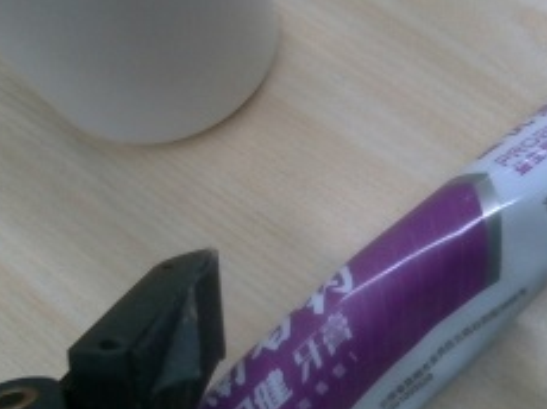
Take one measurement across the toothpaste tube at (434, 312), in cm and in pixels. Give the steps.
True size ≈ 3.3 cm
Edges: (369, 245), (475, 354)
Apparent size = √((475 − 369)² + (354 − 245)²) = 152 px
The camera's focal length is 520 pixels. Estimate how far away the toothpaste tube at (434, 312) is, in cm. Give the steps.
Depth = focal length × true size / apparent size = 520 × 3.3 / 152 = 11.3 cm
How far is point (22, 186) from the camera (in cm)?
14.5
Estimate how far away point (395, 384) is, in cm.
10.8
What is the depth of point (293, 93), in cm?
15.0
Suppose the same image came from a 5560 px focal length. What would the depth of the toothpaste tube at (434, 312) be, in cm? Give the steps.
Depth = focal length × true size / apparent size = 5560 × 3.3 / 152 = 120.7 cm
